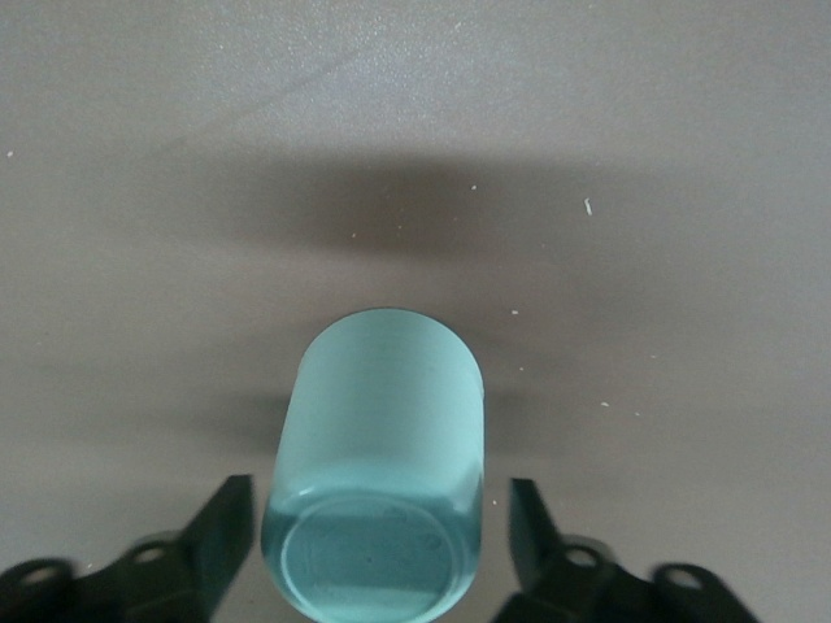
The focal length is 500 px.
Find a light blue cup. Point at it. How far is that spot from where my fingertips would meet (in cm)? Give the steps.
Where the fingertips would meet: at (385, 496), depth ≈ 16.4 cm
Light blue cup: at (373, 518), depth ≈ 11.6 cm
Ahead = object depth - fingertip depth = 11.6 - 16.4 = -4.8 cm
Right of the fingertips ≈ 0.0 cm
Down from the fingertips ≈ -1.2 cm
Straight-line distance = sqrt(ahead^2 + right^2 + down^2) = sqrt((-4.8)^2 + 0.0^2 + (-1.2)^2) = 4.9 cm
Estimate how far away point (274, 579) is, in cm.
12.6
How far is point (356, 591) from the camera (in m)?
0.124
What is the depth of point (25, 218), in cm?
17.4
